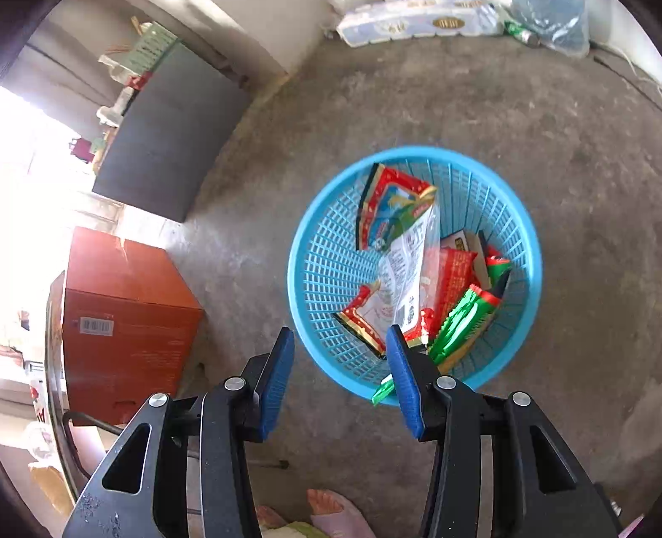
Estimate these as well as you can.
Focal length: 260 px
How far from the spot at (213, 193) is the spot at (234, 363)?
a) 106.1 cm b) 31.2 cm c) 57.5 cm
c
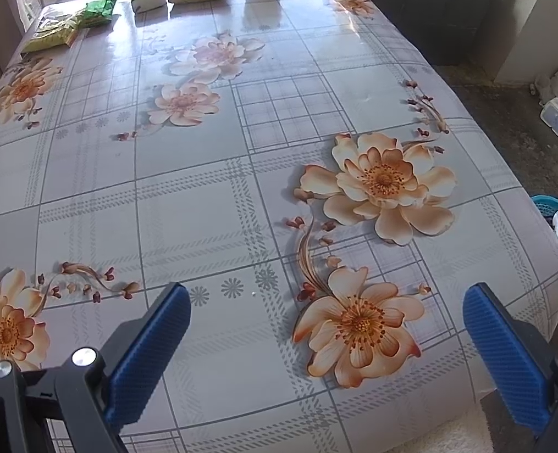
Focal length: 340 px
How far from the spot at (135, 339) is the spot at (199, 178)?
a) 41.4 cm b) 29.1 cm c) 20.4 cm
c
